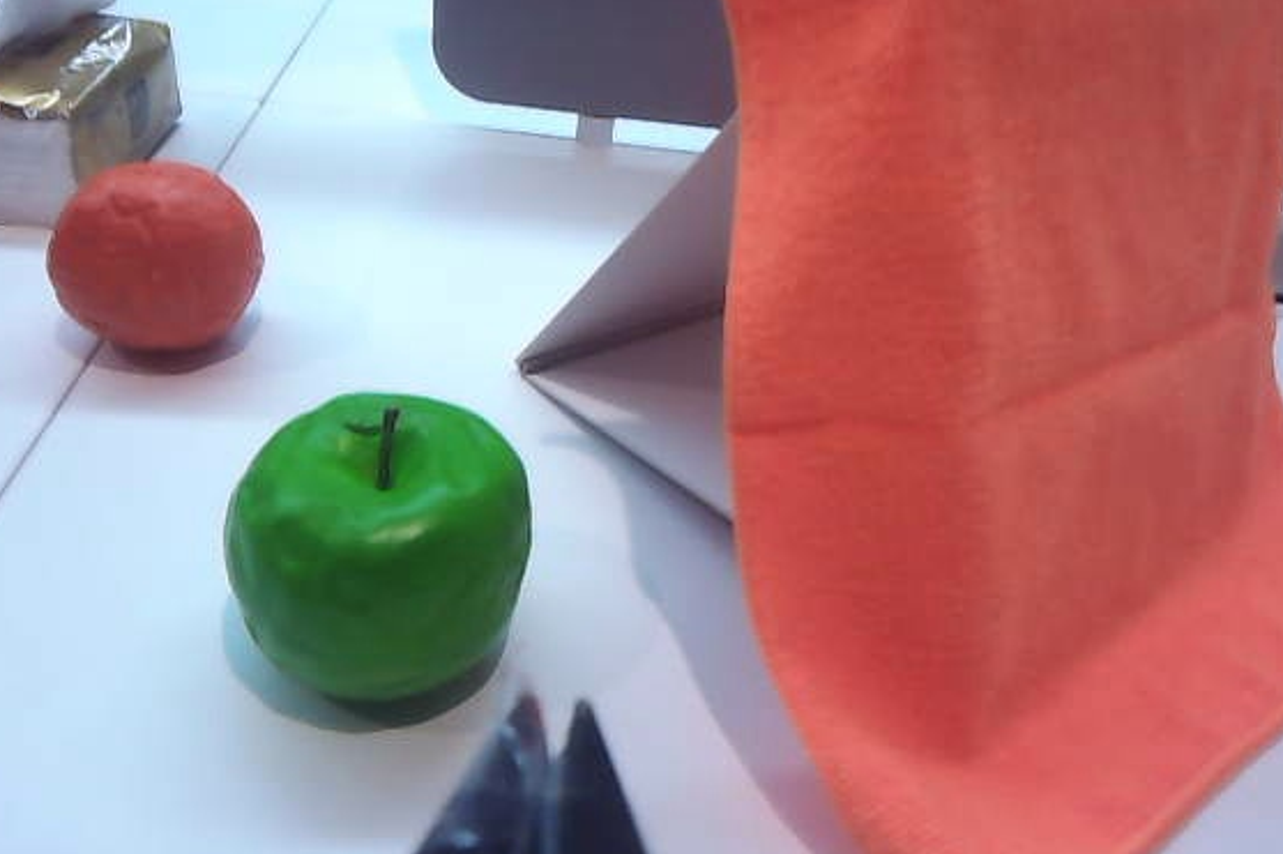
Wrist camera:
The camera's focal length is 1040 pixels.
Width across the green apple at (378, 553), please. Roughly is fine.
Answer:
~8 cm
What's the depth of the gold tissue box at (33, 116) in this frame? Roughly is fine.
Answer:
~45 cm
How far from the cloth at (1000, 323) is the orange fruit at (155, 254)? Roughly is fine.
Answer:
~29 cm
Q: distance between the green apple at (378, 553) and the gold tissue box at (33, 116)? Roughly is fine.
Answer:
~31 cm
